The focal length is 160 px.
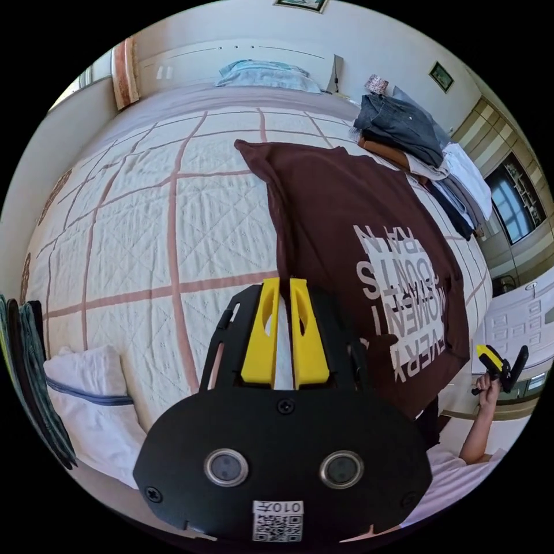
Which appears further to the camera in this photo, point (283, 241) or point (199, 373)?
point (283, 241)

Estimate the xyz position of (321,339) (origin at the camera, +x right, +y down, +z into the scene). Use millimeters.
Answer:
(22, 29, 77)

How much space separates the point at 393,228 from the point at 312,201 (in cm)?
16.1

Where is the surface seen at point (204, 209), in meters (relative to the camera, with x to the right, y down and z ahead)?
(-0.103, -0.102, 0.199)

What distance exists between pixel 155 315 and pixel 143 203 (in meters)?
0.186

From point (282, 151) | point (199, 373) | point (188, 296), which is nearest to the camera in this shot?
point (199, 373)

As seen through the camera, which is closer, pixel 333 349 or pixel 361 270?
pixel 333 349

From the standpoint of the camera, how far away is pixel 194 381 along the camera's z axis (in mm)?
135

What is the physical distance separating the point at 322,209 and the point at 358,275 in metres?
0.113

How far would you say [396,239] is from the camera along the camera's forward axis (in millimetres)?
234

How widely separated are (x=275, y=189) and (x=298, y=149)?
6.62 inches

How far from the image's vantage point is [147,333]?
14.1 cm

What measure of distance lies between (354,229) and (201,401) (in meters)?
0.262

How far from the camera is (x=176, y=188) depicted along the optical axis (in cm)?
20.2

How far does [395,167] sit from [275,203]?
50.4 cm

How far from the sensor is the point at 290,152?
269mm

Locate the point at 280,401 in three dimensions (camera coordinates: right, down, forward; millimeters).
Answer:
(1, 42, 48)

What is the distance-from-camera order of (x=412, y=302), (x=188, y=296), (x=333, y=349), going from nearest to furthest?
(x=333, y=349)
(x=188, y=296)
(x=412, y=302)

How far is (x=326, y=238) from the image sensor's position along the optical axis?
0.210 metres

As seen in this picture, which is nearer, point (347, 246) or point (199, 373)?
point (199, 373)

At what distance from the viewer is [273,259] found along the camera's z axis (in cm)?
19.1

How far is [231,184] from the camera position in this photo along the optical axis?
0.721 ft

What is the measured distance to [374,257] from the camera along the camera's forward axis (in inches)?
8.37
